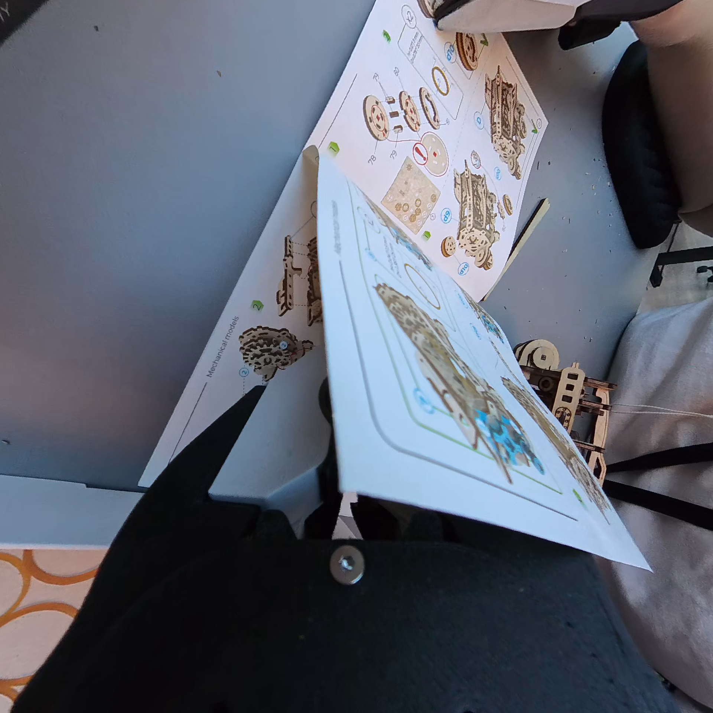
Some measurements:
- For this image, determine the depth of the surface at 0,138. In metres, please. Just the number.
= 0.088
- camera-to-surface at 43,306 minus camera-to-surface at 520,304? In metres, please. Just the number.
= -0.137
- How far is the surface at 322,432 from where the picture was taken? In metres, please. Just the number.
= 0.080
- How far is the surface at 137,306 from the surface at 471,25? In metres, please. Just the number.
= 0.215
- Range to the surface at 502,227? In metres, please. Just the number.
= 0.195
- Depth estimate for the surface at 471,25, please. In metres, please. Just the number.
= 0.157
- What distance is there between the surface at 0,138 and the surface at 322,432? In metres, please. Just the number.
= 0.127
